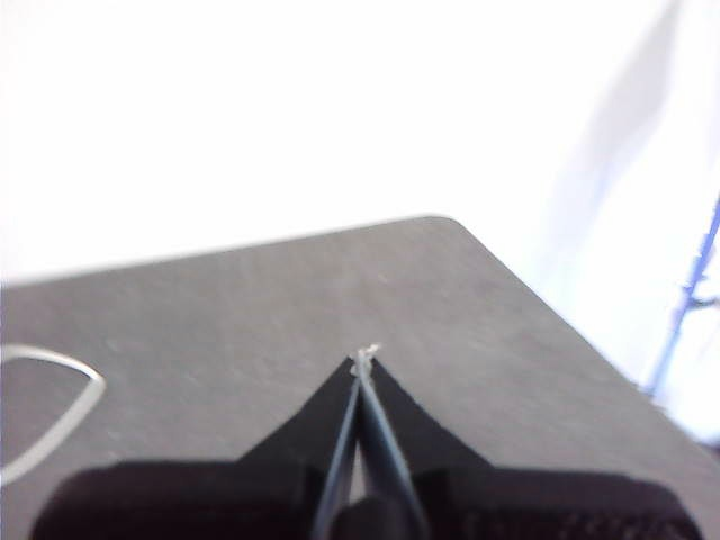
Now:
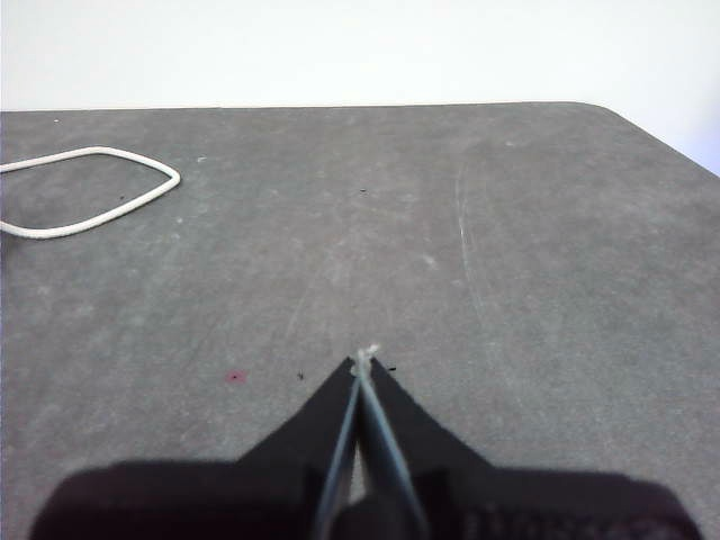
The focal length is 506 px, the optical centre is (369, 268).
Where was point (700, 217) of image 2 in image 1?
[525, 347]
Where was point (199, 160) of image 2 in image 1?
[112, 346]
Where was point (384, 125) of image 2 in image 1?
[274, 269]
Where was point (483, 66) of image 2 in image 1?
[351, 202]
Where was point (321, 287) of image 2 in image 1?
hidden
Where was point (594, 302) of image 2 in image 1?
hidden
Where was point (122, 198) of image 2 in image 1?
[51, 415]
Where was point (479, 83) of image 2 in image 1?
[350, 215]
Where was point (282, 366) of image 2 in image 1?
out of view
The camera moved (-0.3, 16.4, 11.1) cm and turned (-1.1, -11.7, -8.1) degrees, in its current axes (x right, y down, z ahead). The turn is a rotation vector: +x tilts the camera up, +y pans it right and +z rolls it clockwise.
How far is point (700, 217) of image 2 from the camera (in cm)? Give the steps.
In image 1: (525, 347)
Lens distortion: small
With the camera's turn undone = (525, 347) rotated by (1.1, 11.7, 8.1) degrees = (633, 374)
Disparity in y = 374 - 217 = 157 px
Pixels from centre = 374 - 268 = 106 px
Depth = (focal length * move down - pixels from centre * move ahead) / disparity = (506 * 16.4 - 106 * 11.1) / 157 = (8298.4 - 1176.6) / 157 = 7121.8 / 157 = 45.4 cm
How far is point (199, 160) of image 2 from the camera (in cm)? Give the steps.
In image 1: (112, 346)
Lens distortion: small
With the camera's turn undone = (112, 346) rotated by (1.1, 11.7, 8.1) degrees = (225, 303)
Disparity in y = 303 - 160 = 143 px
Pixels from centre = 303 - 268 = 35 px
Depth = (focal length * move down - pixels from centre * move ahead) / disparity = (506 * 16.4 - 35 * 11.1) / 143 = (8298.4 - 388.5) / 143 = 7909.9 / 143 = 55.3 cm
